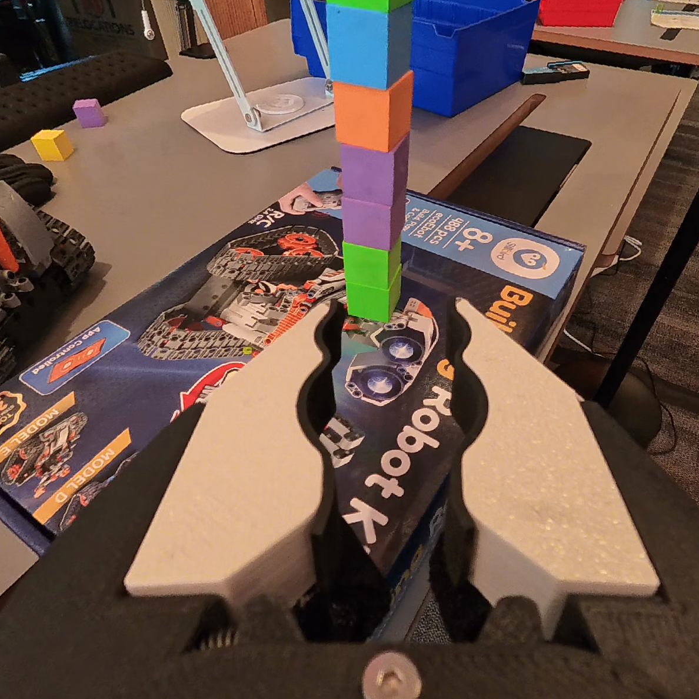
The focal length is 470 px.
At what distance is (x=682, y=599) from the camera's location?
0.184ft

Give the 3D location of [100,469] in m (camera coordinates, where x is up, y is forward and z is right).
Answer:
(-0.053, 0.223, -0.109)

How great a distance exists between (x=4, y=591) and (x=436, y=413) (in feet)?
0.75

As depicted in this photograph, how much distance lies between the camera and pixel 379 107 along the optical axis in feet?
0.63

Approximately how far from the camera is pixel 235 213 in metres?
0.48

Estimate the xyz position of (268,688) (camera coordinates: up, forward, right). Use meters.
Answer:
(-0.035, 0.050, -0.008)

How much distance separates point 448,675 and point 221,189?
0.53m

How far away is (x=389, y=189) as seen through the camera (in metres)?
0.21

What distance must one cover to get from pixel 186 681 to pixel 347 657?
0.055 feet

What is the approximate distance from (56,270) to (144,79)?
503 millimetres

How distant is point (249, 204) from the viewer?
0.49 metres

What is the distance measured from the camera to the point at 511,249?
0.32 metres

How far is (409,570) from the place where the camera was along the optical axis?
20.2 cm

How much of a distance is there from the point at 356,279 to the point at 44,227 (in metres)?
0.25

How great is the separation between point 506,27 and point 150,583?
28.61 inches

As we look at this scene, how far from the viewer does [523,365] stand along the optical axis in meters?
0.10

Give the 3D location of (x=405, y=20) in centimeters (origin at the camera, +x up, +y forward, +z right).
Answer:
(12.6, 18.1, 2.3)

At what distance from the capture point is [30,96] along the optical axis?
65.7 centimetres
